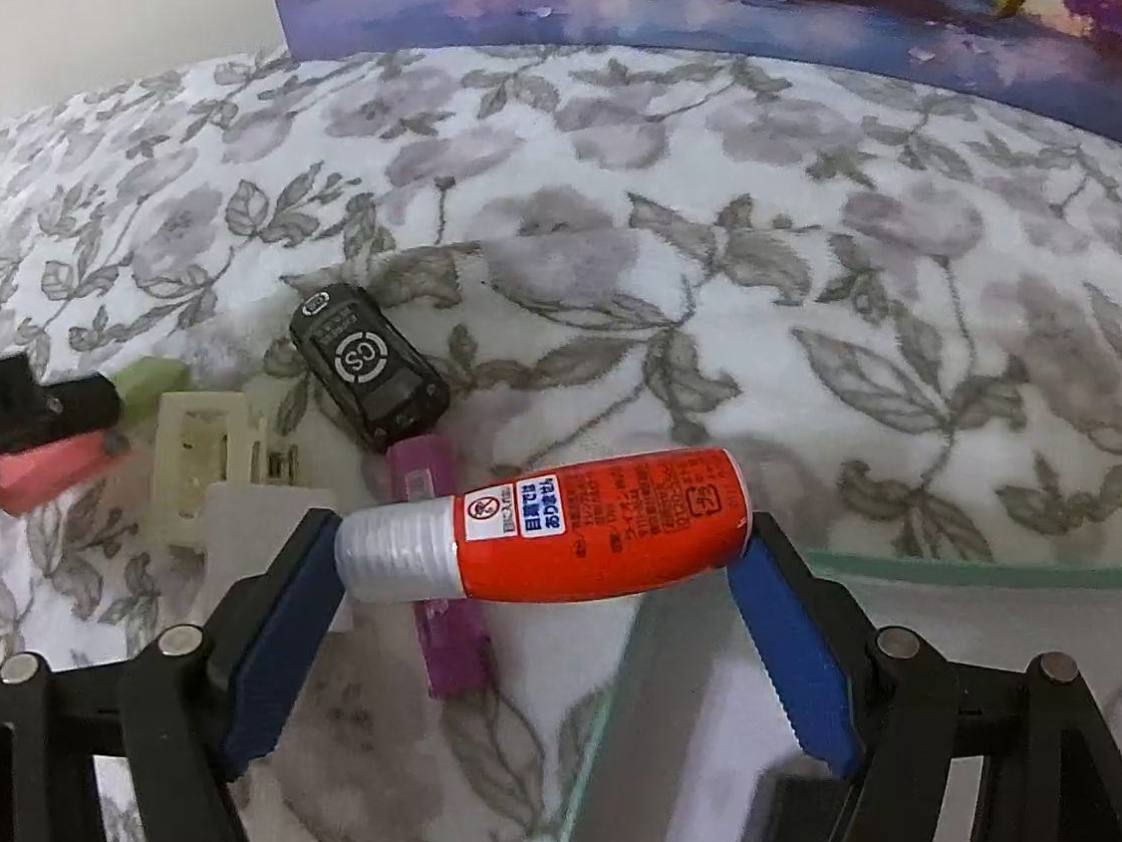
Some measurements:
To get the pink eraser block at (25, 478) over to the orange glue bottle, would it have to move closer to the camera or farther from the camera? Closer.
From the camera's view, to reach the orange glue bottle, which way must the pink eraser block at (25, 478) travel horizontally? Right.
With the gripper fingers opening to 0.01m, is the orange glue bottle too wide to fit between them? Yep.
